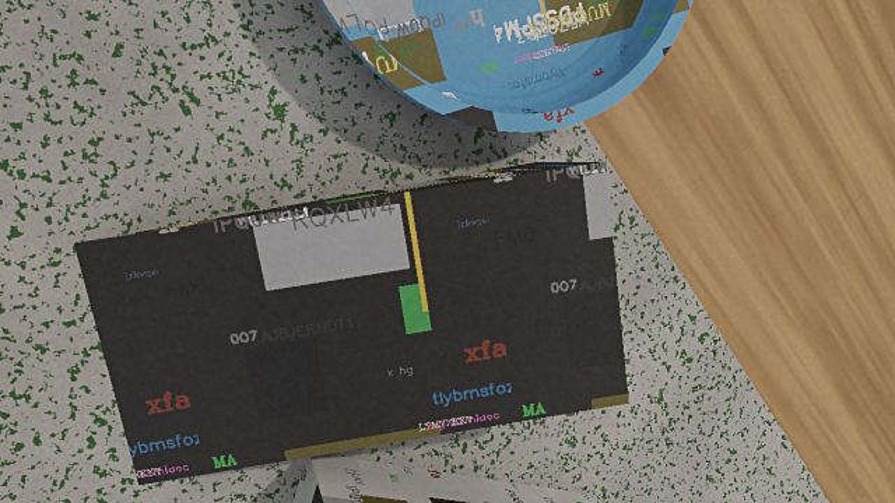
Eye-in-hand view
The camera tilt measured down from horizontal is 69 deg.
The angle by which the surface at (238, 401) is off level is 16 deg.
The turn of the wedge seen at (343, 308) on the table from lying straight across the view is 9 deg.
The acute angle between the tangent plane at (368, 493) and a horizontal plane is 90 deg.
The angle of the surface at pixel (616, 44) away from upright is 44 deg.
